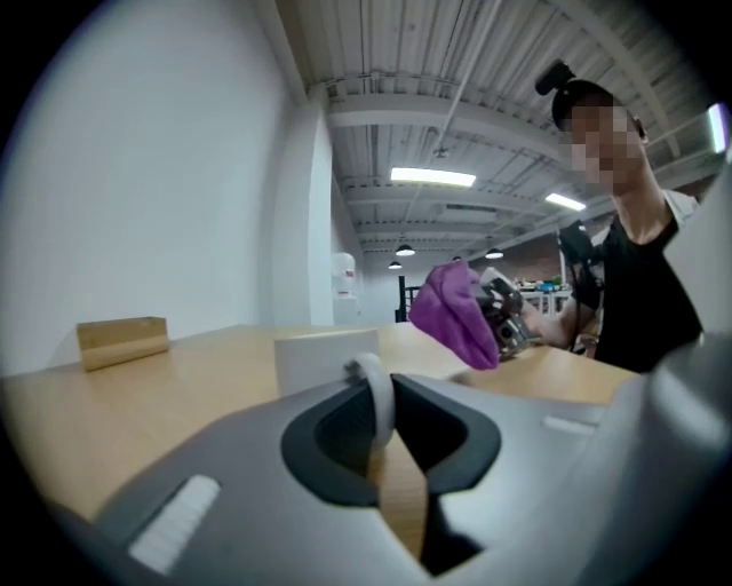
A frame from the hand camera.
Which is the closer of the two, the cloth at (453, 316) or the spot at pixel (344, 242)? the cloth at (453, 316)
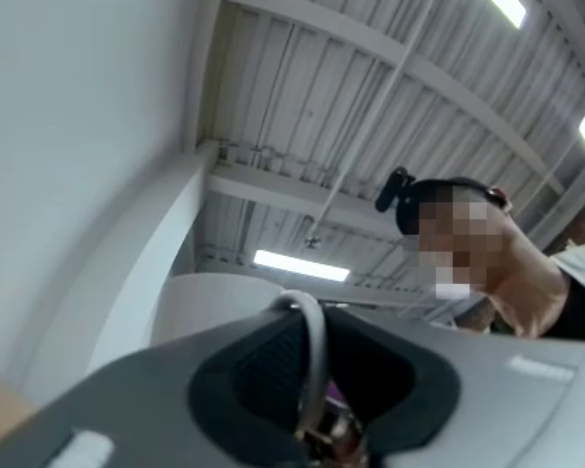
Which is the closer of the two, the spot at pixel (245, 246) or the spot at pixel (341, 180)? the spot at pixel (341, 180)
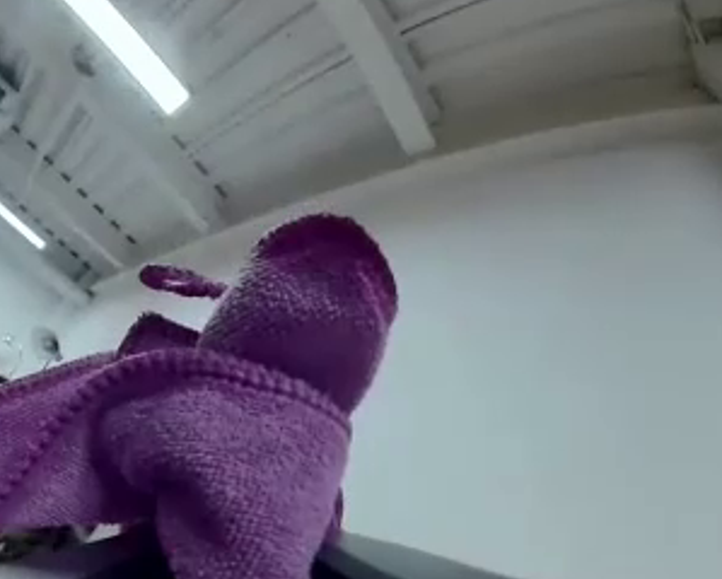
Which is the closer of the two, the spot at pixel (117, 47) or the spot at pixel (365, 515)? the spot at pixel (365, 515)
